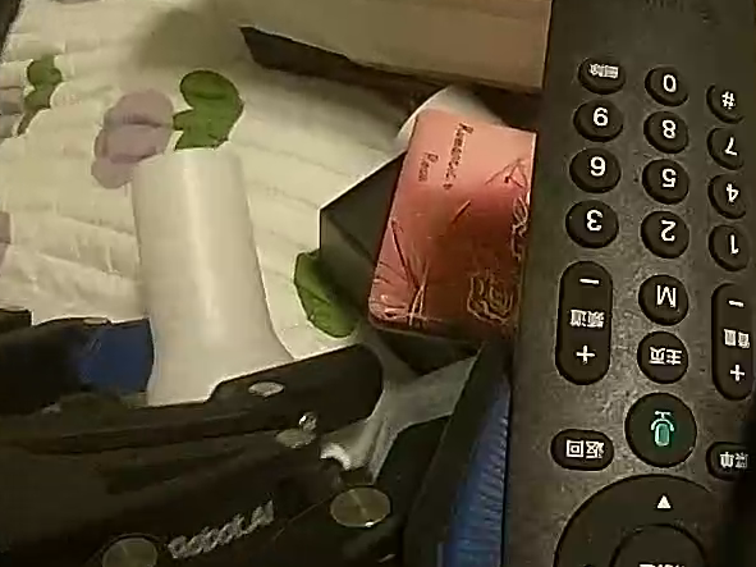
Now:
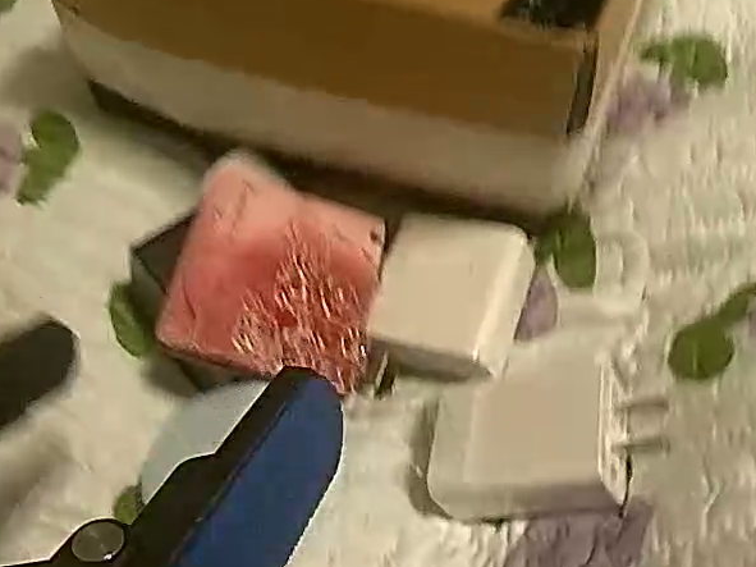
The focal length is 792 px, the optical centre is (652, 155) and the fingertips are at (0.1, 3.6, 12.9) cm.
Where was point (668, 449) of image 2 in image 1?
out of view
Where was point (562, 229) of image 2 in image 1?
out of view
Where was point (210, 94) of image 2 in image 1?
[400, 23]
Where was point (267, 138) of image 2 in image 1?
[473, 71]
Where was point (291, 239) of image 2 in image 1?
[520, 182]
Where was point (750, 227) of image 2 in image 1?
out of view
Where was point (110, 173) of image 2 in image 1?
[282, 132]
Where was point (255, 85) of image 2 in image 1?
[458, 3]
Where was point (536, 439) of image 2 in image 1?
out of view
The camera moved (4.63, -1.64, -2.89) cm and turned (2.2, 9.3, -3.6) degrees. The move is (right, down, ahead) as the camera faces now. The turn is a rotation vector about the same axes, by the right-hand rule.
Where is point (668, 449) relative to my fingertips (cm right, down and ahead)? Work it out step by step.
Same point in image 1: out of view, so can't triangulate
Estimated depth ≈ 19.8 cm
Right of the camera ≈ 0.4 cm
Down from the camera ≈ 7.7 cm
From the fingertips = (right, down, depth) − fingertips = (0.4, 7.7, 19.8) − (0.1, 3.6, 12.9) = (0.3, 4.1, 6.9) cm
Would closing now pinch that exact spot? no
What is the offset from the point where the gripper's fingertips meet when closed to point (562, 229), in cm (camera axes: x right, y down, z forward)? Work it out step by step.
Same point in image 1: out of view, so can't triangulate
Estimated depth ≈ 28.0 cm
Right of the camera = (x − centre x) × depth / focal length = (562 − 652) × 28.0 / 792 = -3.2 cm
Down from the camera = (y − centre y) × depth / focal length = (229 − 155) × 28.0 / 792 = 2.6 cm
From the fingertips = (right, down, depth) − fingertips = (-3.2, 2.6, 28.0) − (0.1, 3.6, 12.9) = (-3.3, -1.0, 15.1) cm
Would closing now pinch that exact spot? no
